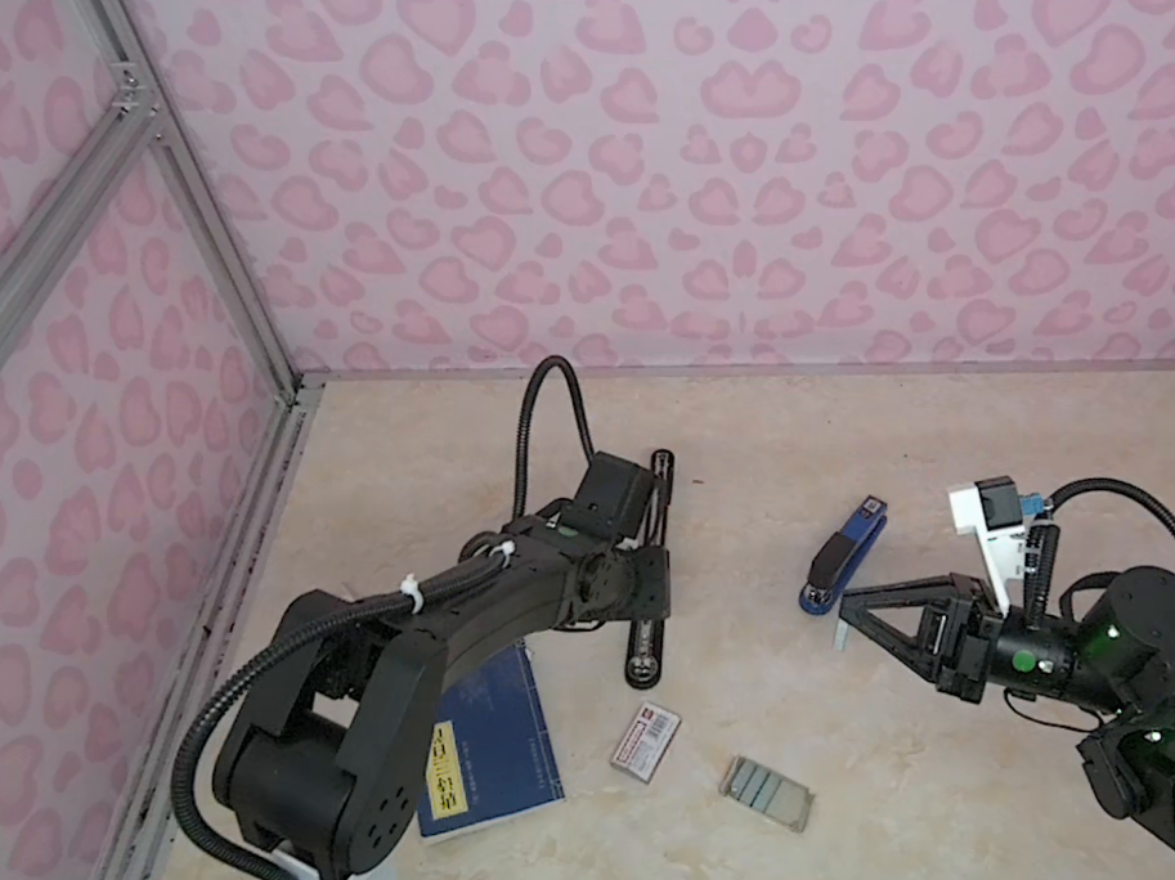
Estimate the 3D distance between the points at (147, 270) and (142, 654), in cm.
38.8
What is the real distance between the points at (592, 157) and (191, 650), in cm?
68.1
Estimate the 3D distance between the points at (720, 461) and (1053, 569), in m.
0.56
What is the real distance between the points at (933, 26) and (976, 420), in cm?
47.0
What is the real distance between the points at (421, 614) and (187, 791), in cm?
14.4
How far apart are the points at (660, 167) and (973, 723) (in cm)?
65.8
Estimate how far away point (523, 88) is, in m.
0.98
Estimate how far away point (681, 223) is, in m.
1.10
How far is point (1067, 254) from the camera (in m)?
1.15
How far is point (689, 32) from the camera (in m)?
0.94
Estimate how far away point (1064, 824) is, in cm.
86.8
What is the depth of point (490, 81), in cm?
96.6
